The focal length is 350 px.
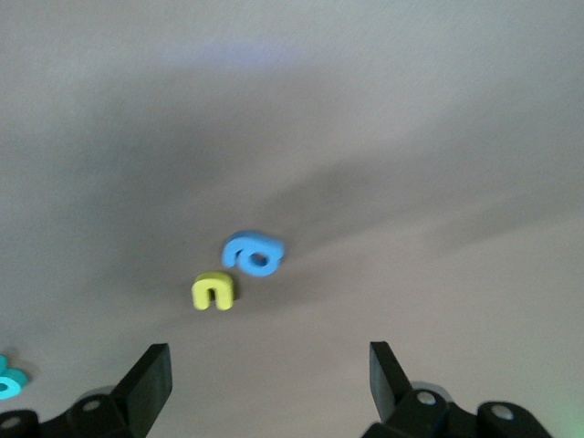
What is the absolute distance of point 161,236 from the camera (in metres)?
0.208

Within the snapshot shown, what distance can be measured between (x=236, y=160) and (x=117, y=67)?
7.0 cm

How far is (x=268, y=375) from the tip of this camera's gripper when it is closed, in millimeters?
117

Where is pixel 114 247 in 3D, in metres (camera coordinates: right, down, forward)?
(-0.108, 0.016, 0.211)

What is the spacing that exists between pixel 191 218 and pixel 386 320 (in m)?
0.147

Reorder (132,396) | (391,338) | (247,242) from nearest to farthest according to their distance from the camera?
(132,396)
(247,242)
(391,338)

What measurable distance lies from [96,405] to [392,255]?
168mm

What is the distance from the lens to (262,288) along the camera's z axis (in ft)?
0.746

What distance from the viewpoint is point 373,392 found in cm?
14.2

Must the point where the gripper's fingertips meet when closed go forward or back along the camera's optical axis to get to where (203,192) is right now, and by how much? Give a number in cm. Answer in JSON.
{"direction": "forward", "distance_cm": 3.2}

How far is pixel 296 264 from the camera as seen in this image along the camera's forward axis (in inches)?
8.63

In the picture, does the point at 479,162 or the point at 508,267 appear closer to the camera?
the point at 479,162

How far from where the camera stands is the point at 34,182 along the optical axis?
0.191 meters

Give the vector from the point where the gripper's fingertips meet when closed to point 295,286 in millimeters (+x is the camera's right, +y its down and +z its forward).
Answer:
(12, -18, 63)

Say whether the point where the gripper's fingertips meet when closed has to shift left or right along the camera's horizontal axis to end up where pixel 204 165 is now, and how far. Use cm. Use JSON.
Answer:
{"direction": "left", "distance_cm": 3.7}

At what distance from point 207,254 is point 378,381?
124 millimetres

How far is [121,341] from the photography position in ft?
0.808

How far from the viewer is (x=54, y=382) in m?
0.264

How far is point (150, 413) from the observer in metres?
0.128

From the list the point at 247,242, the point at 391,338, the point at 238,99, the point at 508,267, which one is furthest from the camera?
the point at 391,338

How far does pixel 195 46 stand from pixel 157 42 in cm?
1.7

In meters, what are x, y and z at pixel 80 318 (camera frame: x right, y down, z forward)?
(-0.144, 0.066, 0.236)

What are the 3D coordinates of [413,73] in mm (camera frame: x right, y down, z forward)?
(58, -71, 170)

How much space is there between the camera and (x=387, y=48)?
0.164 meters

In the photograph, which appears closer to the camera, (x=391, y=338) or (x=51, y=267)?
(x=51, y=267)

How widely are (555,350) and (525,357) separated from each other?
0.85 inches

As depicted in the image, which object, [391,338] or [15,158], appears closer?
[15,158]
